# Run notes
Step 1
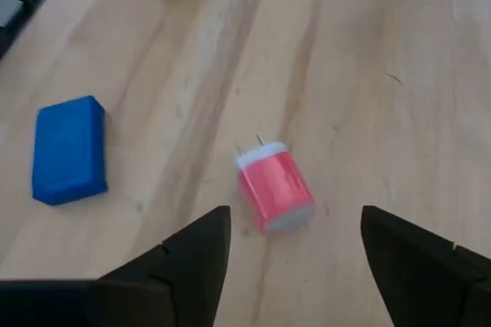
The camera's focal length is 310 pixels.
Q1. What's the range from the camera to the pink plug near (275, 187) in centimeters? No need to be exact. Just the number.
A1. 14

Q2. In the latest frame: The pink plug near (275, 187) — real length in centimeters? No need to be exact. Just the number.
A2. 5

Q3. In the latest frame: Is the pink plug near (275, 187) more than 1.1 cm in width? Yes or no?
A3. yes

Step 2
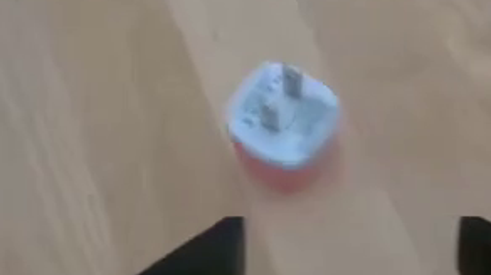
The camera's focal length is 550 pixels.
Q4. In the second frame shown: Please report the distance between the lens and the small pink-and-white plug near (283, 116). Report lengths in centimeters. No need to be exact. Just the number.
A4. 16

